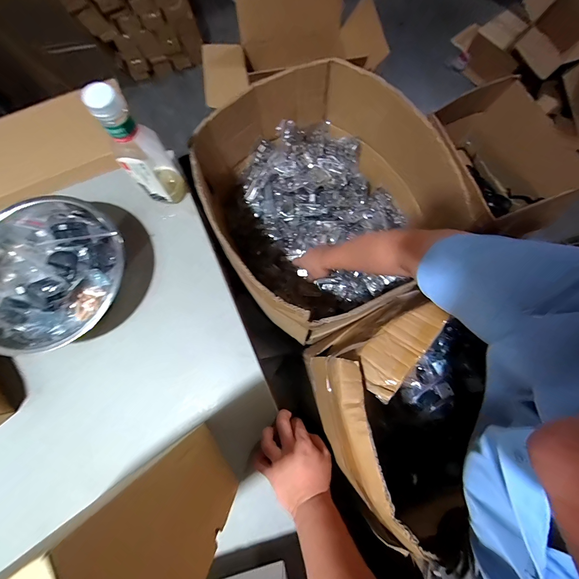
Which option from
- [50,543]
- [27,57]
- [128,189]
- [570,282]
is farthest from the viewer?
[27,57]

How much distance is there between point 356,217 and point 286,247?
20.7 centimetres

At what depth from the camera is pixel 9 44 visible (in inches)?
51.15

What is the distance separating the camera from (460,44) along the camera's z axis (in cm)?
190.7

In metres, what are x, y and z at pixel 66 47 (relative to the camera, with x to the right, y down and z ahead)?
(-1.101, -1.198, 1.376)

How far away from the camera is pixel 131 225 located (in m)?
0.519

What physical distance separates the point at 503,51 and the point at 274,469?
94.63 inches

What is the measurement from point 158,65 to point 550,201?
2019 millimetres

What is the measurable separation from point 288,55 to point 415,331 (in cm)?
99.6

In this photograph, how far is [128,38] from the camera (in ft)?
4.848

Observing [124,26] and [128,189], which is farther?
[124,26]

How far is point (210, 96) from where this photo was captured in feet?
2.651

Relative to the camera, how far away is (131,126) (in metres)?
0.382

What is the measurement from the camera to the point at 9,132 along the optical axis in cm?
73.4

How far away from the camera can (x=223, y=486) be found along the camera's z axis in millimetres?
341

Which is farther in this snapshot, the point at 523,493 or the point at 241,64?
the point at 241,64

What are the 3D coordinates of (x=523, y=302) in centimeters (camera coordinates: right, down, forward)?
(17.4, 1.0, 20.7)

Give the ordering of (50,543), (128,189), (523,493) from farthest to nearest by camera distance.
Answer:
(128,189), (50,543), (523,493)

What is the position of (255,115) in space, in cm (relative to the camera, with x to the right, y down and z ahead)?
(-7.3, -37.0, 59.1)

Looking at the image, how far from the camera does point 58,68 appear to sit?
1.440 metres

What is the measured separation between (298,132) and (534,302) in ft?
2.020

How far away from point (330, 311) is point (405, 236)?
1.041 ft

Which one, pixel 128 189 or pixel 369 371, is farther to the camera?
pixel 128 189
